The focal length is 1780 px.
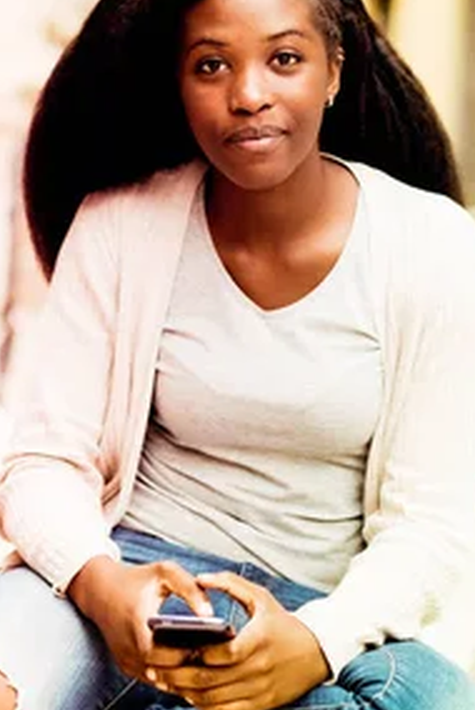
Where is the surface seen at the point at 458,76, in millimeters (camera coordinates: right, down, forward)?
(1874, -2360, 14955)

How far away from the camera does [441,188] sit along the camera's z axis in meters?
1.87

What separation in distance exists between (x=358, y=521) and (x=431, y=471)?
116 mm

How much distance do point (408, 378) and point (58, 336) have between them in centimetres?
34

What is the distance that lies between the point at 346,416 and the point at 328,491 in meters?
0.10

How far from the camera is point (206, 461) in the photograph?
1723 millimetres

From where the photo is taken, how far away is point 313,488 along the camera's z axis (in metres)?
1.71

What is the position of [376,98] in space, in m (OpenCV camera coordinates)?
(0.14, -0.27, 1.84)

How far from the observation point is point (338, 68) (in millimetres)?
1730

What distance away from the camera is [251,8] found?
1.62m

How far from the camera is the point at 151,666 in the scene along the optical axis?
4.83 ft

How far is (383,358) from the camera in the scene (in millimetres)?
1657

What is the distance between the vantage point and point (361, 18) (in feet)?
5.85

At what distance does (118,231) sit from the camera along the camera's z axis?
68.6 inches

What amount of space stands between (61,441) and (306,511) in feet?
0.80

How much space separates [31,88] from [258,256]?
25639mm

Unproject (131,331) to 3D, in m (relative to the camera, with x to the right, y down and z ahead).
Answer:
(-0.10, -0.02, 1.70)

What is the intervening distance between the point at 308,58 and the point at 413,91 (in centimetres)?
25
